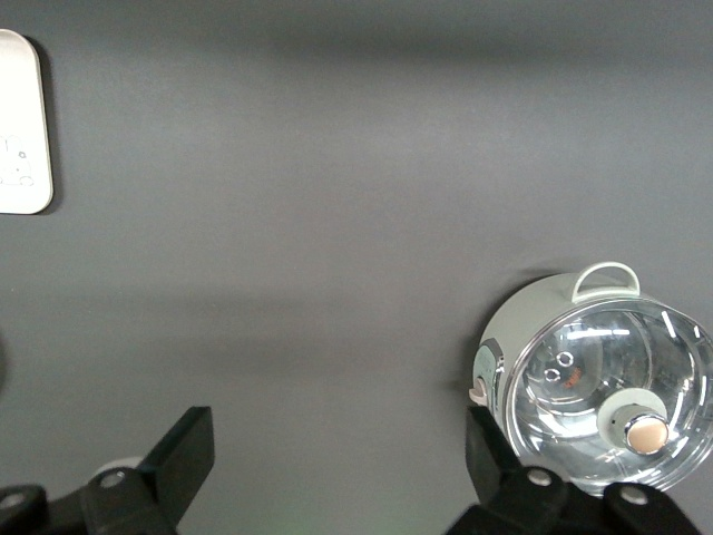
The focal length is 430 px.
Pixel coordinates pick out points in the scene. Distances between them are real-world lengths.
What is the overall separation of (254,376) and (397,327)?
0.211 meters

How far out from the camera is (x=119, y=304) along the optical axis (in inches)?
23.06

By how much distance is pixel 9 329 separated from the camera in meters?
0.597

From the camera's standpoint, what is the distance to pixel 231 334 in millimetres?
590

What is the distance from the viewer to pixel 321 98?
52.8 centimetres

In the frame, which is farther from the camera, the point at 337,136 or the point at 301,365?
the point at 301,365

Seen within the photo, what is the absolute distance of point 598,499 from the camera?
104mm

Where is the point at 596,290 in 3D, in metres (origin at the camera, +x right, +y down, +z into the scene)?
(0.262, 0.023, 0.473)

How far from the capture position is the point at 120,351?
599 mm

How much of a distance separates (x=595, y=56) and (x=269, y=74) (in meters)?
0.394

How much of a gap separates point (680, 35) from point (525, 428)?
0.499 meters

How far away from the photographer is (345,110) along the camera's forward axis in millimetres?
530

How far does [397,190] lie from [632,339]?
1.083 feet

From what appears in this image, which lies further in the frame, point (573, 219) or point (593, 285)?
point (573, 219)

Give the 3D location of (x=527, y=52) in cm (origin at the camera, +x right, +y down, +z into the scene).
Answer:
(20.2, -25.9, 51.3)

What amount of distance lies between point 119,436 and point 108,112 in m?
0.452

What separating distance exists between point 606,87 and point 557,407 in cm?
39.6

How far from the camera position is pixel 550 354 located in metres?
0.490

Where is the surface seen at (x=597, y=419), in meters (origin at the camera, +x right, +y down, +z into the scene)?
(0.261, 0.165, 0.468)

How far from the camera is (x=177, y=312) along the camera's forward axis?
1.922 feet

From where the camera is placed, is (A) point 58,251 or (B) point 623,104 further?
(A) point 58,251
